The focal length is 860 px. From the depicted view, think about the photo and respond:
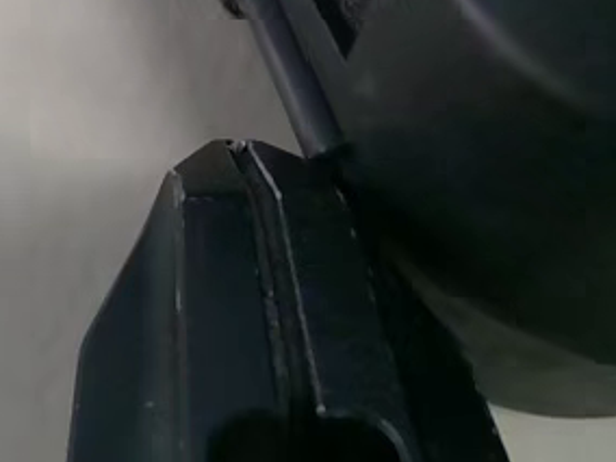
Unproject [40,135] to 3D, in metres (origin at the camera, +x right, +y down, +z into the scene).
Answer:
(-0.036, -0.013, 0.111)

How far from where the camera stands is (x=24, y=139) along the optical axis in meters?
0.111

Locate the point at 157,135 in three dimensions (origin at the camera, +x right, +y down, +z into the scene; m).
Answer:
(-0.020, -0.013, 0.113)

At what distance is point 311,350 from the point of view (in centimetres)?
6.3

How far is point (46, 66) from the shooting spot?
11.6 cm

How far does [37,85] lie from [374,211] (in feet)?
0.191

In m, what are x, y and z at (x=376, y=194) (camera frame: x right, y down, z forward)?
(0.006, -0.003, 0.078)

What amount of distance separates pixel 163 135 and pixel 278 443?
0.062m

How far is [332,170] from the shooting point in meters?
0.081

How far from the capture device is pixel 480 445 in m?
0.066

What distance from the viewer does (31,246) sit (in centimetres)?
10.5

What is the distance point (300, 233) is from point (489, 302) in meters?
0.019

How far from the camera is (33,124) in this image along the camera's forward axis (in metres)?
0.112

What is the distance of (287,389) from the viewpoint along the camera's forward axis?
6.0cm

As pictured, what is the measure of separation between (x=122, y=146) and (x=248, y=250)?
0.050 m

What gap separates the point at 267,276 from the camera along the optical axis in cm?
6.6
